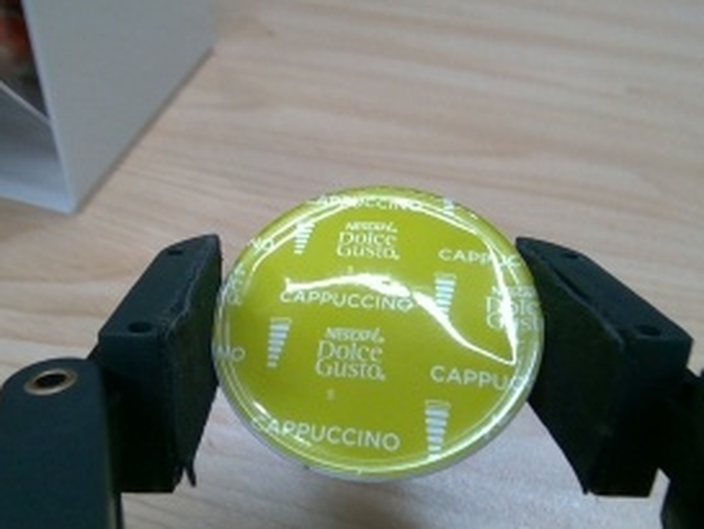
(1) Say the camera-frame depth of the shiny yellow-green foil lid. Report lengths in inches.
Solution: 4 in
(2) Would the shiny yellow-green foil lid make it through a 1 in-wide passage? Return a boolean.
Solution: false
